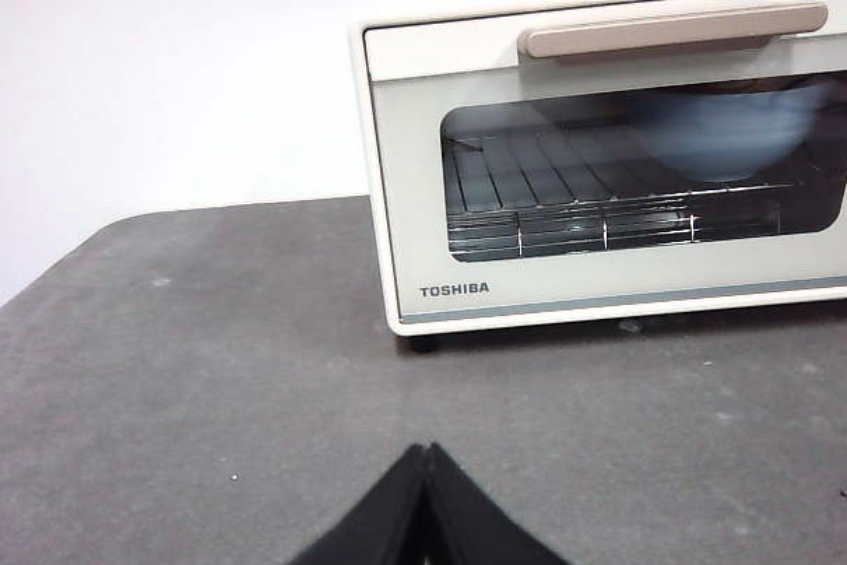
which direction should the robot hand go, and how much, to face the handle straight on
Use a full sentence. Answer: You point straight at the handle after moving 13.7 cm right and 10.3 cm up.
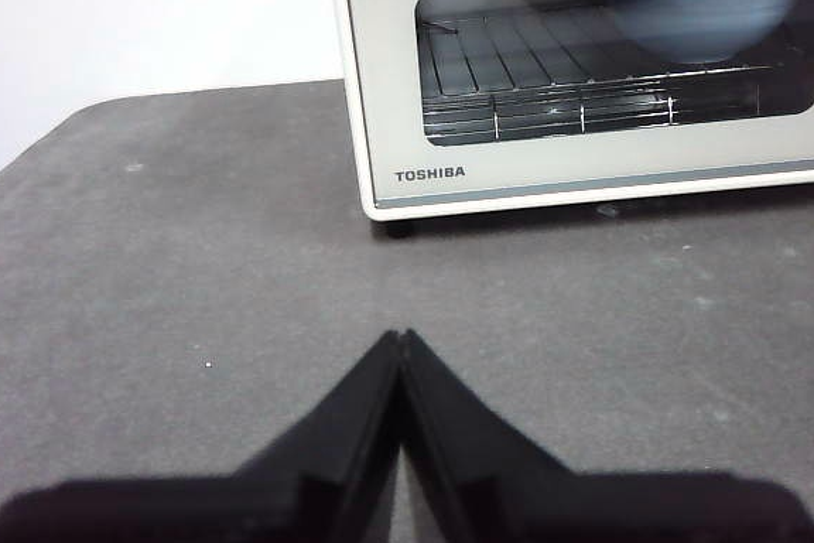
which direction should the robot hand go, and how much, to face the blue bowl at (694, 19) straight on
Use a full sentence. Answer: You point straight at the blue bowl after moving 15.4 cm right and 5.2 cm up.
